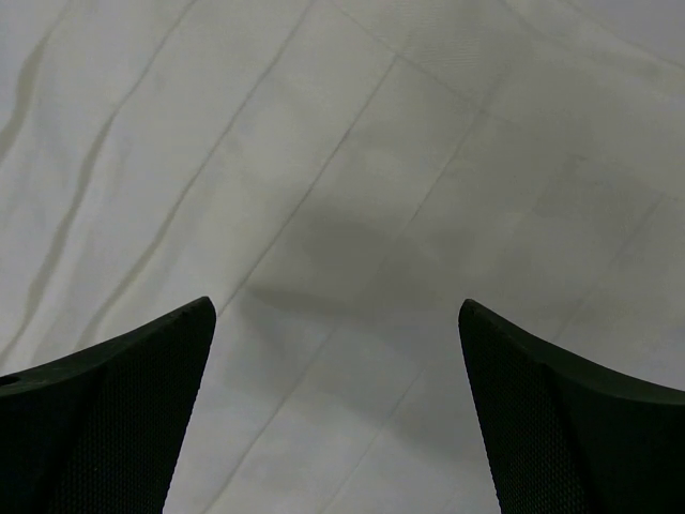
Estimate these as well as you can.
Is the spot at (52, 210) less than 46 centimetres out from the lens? Yes.
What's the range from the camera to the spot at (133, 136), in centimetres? 18.4
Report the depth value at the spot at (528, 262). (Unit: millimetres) 175
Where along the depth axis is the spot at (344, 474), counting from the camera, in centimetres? 22.4
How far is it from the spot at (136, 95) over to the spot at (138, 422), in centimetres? 14.1
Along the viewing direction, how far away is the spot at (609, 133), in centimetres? 15.5
